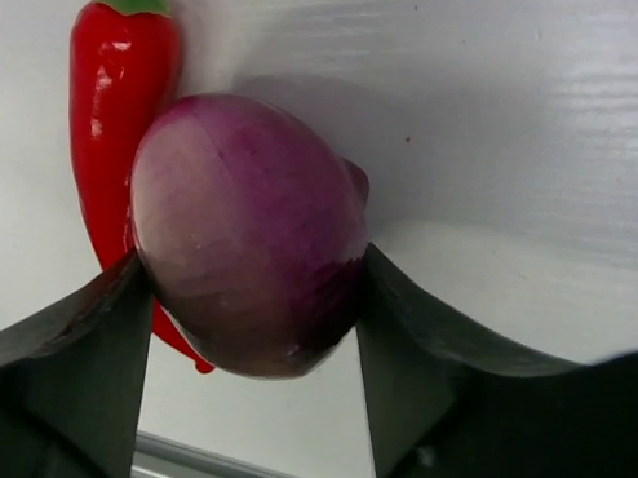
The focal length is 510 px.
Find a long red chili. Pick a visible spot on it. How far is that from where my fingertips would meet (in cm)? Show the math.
Where the fingertips would meet: at (257, 257), depth ≈ 14.9 cm
Long red chili: at (115, 97), depth ≈ 15.2 cm
Forward = object depth − fingertip depth = 15.2 − 14.9 = 0.3 cm
Right of the fingertips ≈ -4.2 cm
Down from the fingertips ≈ -4.7 cm
Total distance = √(forward² + right² + down²) = √(0.3² + (-4.2)² + (-4.7)²) = 6.3 cm
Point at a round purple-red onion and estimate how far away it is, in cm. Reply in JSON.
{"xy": [247, 238], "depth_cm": 11.1}
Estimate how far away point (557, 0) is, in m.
0.12
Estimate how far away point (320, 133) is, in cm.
16.4
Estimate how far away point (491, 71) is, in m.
0.14
